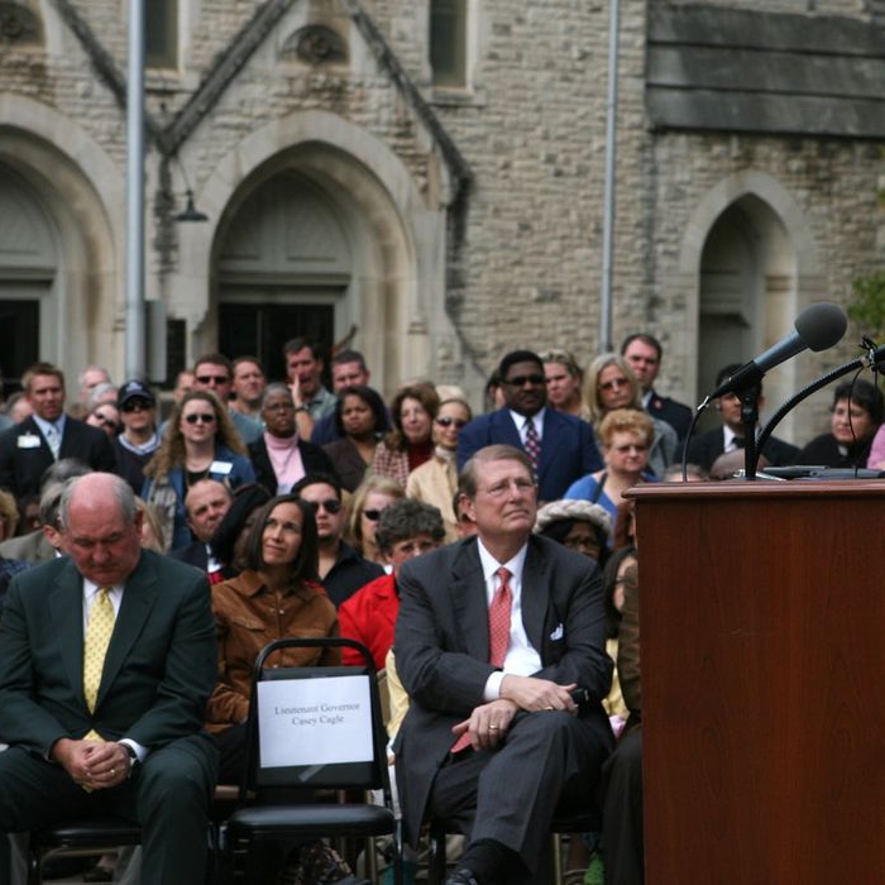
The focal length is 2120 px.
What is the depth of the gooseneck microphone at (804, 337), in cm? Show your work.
Edges: (709, 396), (848, 325)
Physical size across the line of sight ≈ 34.1 cm
Apparent size = √((848 - 709)² + (396 - 325)²) = 156 px
Depth = focal length × physical size / apparent size = 2120 × 34.1 / 156 = 463.4 cm
